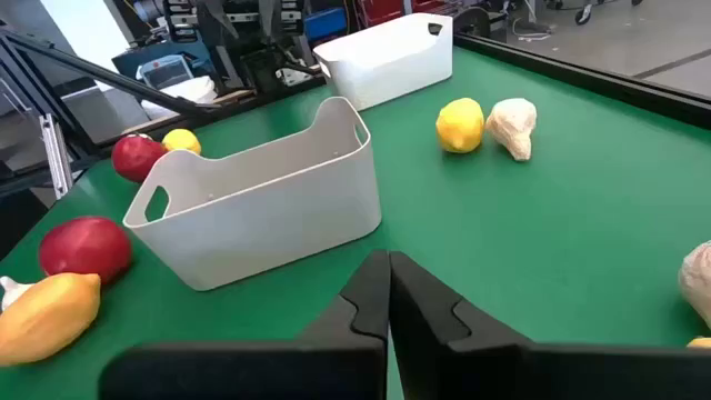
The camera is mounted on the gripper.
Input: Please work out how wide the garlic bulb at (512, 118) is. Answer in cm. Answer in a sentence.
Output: The garlic bulb at (512, 118) is roughly 4.0 centimetres across.
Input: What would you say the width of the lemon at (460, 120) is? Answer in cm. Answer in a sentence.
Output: Measured across, the lemon at (460, 120) comes to 4.6 centimetres.
